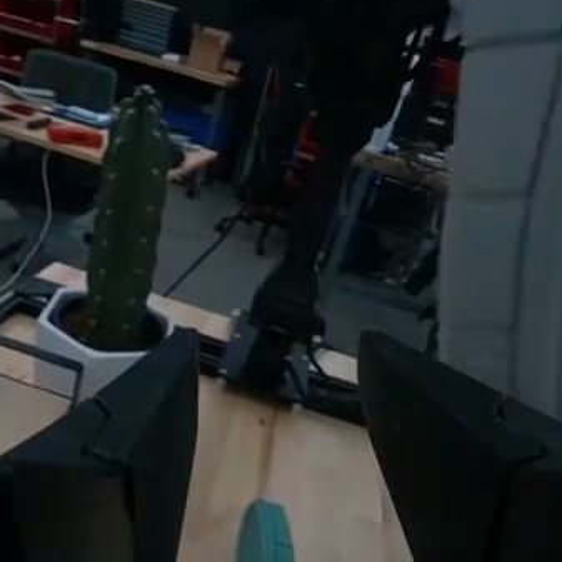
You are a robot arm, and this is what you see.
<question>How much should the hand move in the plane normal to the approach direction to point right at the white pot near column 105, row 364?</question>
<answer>12.8 cm left, 20.2 cm down</answer>
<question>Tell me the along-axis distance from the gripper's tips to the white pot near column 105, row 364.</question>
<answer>34.7 cm</answer>
